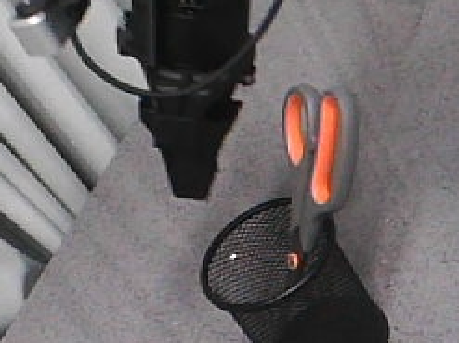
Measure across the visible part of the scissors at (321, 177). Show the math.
True size ≈ 3.7 cm
Edge pixels: (292, 177), (352, 177)
Size in the image = 352 - 292 = 60 px
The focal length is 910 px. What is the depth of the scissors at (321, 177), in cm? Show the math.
Distance from the camera = focal length · true size / size in the image = 910 · 3.7 / 60 = 56.1 cm
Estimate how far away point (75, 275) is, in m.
0.802
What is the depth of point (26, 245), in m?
0.867
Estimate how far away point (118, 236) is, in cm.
81.4
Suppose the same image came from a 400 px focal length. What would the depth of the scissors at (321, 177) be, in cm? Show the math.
Distance from the camera = focal length · true size / size in the image = 400 · 3.7 / 60 = 24.7 cm
